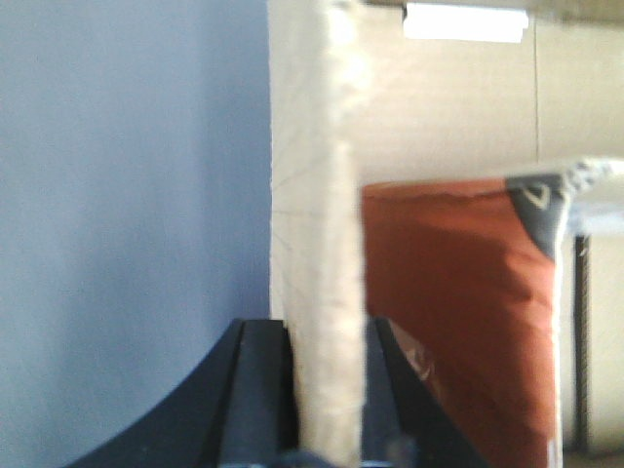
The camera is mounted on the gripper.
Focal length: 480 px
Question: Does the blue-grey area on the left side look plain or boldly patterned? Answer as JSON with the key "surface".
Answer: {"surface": "plain"}

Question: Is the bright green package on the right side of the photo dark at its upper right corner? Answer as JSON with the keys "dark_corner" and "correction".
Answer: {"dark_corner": true, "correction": "The package is reddish-brown, not bright green."}

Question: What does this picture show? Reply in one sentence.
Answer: A blurry close-up from a gripper camera shows dark gripper fingers at the bottom, a pale upright edge in the middle, a reddish-brown package and beige surfaces to the right, and a plain blue-grey area to the left.

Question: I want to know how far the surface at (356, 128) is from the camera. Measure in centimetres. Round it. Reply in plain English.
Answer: Seen from the camera, the surface at (356, 128) lies at a depth of 26 cm.

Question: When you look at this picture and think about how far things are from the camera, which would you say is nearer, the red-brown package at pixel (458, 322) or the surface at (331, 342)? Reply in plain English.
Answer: When the red-brown package at pixel (458, 322) and the surface at (331, 342) are compared by distance to the camera, the closer is the surface at (331, 342).

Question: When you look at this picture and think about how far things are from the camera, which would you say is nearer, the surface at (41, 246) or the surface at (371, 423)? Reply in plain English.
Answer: In the comparison between the surface at (41, 246) and the surface at (371, 423), the closer to the camera is the surface at (371, 423).

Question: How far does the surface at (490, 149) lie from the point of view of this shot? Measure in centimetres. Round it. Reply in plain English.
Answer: The range from the camera to the surface at (490, 149) is 28 cm.

